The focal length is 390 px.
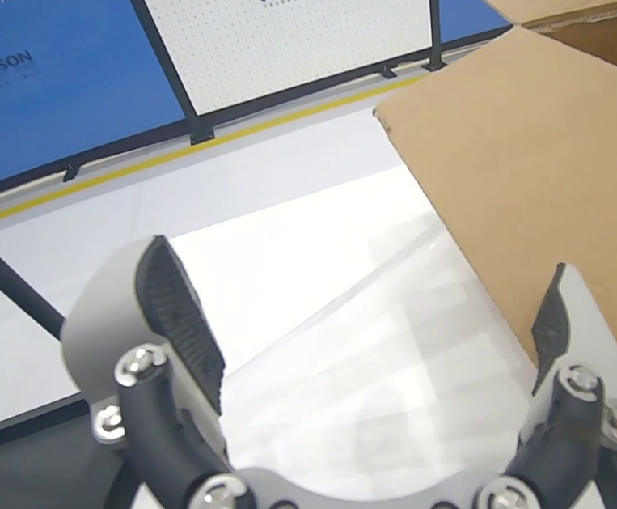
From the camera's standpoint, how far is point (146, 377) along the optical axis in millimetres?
81

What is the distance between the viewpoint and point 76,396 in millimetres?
623

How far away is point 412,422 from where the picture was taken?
9.34 inches

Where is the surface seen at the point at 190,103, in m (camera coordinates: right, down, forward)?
(-0.644, -0.826, 2.191)

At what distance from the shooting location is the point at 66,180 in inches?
90.76

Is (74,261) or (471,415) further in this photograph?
(74,261)

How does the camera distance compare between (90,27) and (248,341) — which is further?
(90,27)

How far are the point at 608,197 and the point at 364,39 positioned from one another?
94.86 inches

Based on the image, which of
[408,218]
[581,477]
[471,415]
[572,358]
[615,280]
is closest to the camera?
[581,477]

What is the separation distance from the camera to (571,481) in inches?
2.36

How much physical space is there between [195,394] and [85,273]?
174.0 centimetres

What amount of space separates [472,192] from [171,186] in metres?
1.976

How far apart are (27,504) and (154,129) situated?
6.676ft

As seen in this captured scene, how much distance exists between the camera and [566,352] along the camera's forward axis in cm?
8.3

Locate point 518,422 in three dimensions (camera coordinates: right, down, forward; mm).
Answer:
(126, 102, 218)

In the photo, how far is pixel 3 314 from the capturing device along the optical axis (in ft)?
5.036

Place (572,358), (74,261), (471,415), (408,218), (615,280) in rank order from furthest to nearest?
(74,261)
(408,218)
(471,415)
(615,280)
(572,358)

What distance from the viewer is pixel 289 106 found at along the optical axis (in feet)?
7.786

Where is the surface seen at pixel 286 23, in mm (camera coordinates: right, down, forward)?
(-121, -1230, 2050)

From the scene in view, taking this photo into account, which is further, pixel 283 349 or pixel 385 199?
pixel 385 199

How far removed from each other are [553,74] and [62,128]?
2.437 metres

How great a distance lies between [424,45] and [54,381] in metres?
2.472

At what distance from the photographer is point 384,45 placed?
2.240 metres
